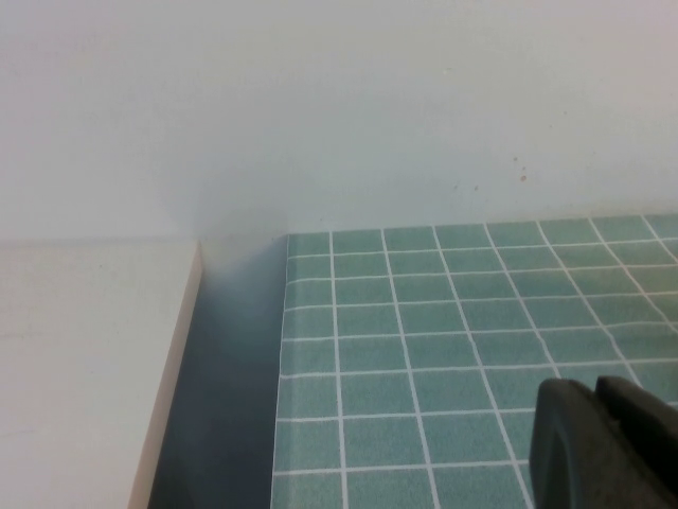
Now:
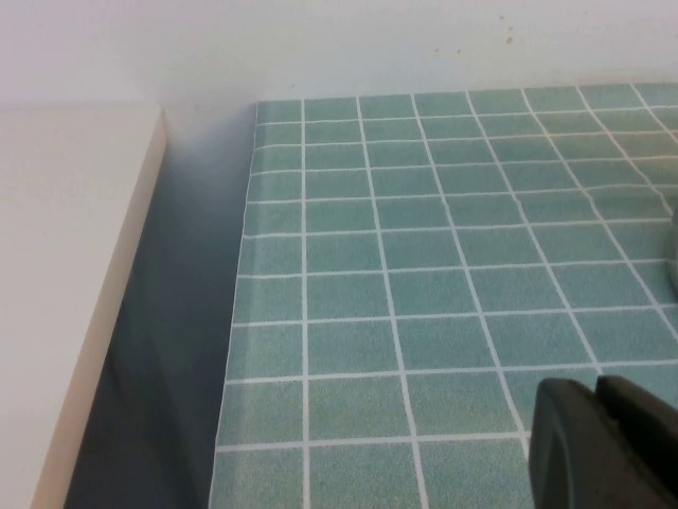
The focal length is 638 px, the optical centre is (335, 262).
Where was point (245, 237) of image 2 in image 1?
[282, 376]
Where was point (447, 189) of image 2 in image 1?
[473, 325]
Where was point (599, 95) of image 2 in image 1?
[611, 228]
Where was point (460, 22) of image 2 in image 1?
[476, 164]
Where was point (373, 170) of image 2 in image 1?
[400, 305]
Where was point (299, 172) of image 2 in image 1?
[330, 307]
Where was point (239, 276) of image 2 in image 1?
[279, 419]
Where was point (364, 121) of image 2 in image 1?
[390, 254]
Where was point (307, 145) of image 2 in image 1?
[337, 279]
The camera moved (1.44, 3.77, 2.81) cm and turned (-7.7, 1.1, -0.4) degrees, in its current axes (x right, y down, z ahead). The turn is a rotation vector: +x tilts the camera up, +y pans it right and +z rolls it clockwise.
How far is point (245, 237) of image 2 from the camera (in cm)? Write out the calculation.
Match in image 1: (282, 376)
Lens distortion: small
Without the rotation = (282, 376) rotated by (7.7, -1.1, 0.4) degrees = (270, 289)
Parallax in y = 289 - 237 = 52 px
Pixels from centre = 289 - 262 = 27 px
Depth = (focal length * move down - pixels from centre * move ahead) / parallax = (638 * 3.77 - 27 * 2.81) / 52 = (2405.26 - 75.87) / 52 = 2329.39 / 52 = 44.8 cm
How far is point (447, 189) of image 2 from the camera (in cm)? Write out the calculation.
Match in image 1: (473, 325)
Lens distortion: small
Without the rotation = (473, 325) rotated by (7.7, -1.1, 0.4) degrees = (460, 240)
Parallax in y = 240 - 189 = 51 px
Pixels from centre = 240 - 262 = -22 px
Depth = (focal length * move down - pixels from centre * move ahead) / parallax = (638 * 3.77 - (-22) * 2.81) / 51 = (2405.26 - (-61.82)) / 51 = 2467.08 / 51 = 48.4 cm
